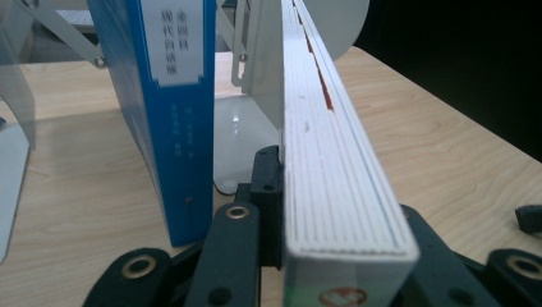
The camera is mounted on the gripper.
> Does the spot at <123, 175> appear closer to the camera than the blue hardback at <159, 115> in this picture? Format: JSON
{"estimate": false}
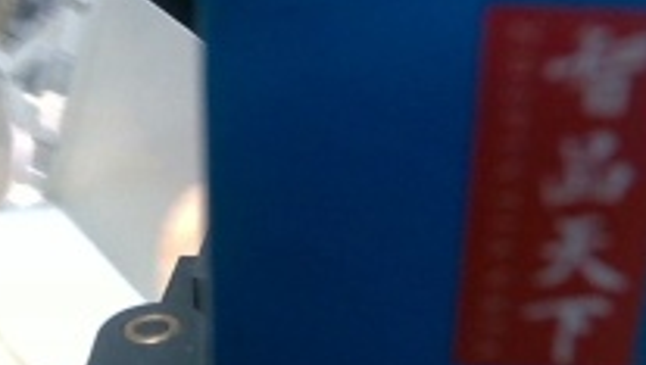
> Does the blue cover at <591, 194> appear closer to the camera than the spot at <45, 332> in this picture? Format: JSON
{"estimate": true}
